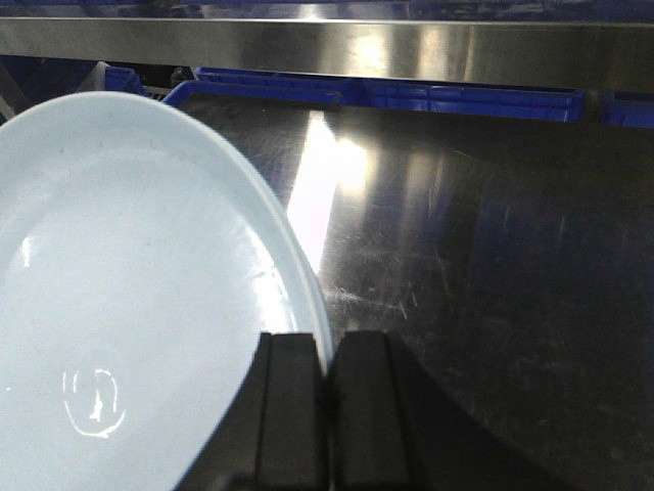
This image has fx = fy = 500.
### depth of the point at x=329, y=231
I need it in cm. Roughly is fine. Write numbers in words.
forty-four centimetres

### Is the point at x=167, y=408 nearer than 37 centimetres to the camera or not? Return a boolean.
true

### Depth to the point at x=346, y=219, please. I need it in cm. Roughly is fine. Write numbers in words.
forty-four centimetres

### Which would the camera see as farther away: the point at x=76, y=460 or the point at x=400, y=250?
the point at x=400, y=250

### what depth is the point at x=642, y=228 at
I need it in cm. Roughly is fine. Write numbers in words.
thirty-seven centimetres

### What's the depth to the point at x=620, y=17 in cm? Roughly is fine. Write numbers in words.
thirty-eight centimetres

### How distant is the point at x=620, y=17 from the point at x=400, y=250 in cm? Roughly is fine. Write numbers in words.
twenty-four centimetres

